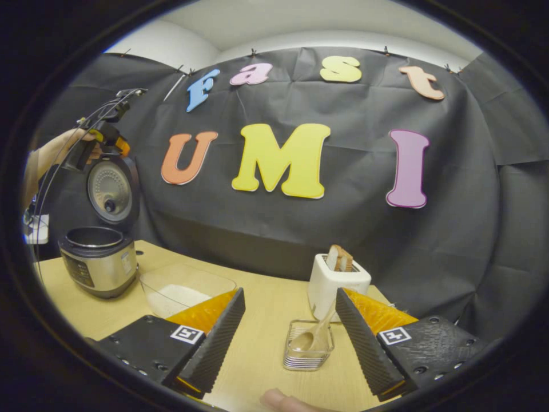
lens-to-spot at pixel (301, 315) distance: 43.0 cm
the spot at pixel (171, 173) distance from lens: 83.8 cm
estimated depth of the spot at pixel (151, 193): 86.5 cm
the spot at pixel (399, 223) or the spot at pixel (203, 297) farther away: The spot at pixel (399, 223)
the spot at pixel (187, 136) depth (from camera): 84.5 cm
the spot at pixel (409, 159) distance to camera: 49.5 cm
